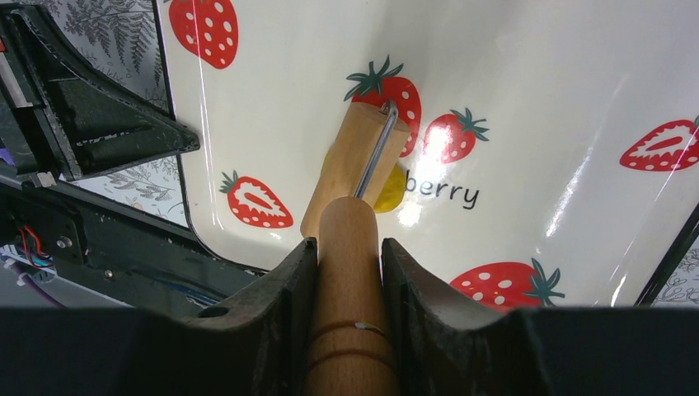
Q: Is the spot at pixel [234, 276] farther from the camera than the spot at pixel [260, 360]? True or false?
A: True.
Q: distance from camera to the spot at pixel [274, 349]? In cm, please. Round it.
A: 8 centimeters.
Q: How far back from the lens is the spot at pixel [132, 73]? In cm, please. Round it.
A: 28 centimeters.
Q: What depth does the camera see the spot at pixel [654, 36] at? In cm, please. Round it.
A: 18 centimeters.
